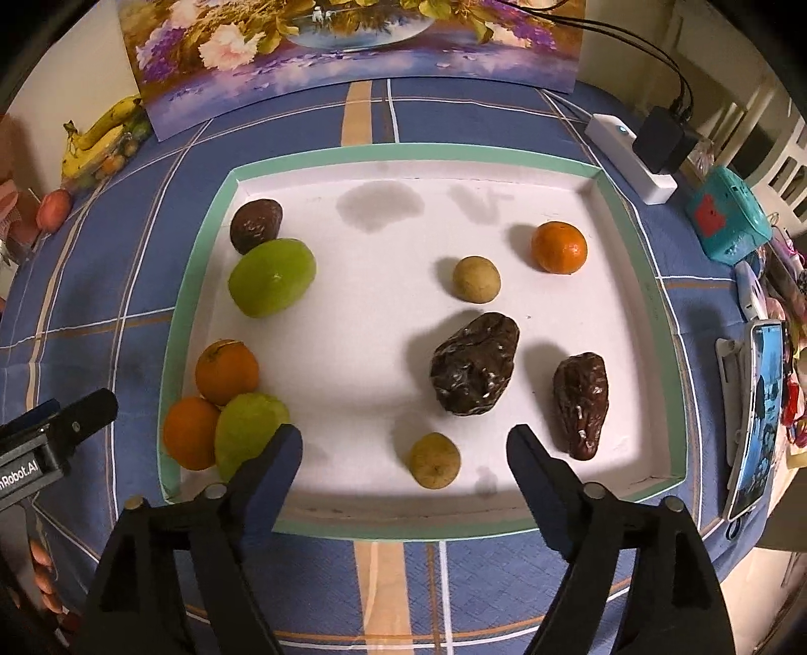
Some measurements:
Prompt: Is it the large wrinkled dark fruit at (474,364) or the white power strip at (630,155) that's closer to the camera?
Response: The large wrinkled dark fruit

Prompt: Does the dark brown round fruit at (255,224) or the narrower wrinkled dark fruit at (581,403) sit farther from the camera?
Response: The dark brown round fruit

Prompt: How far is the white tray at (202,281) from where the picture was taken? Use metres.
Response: 0.165 metres

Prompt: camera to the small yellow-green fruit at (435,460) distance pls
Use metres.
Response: 0.126 metres

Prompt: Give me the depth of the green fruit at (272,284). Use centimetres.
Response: 14.4 centimetres

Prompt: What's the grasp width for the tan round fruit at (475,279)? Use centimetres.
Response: 2.6 centimetres

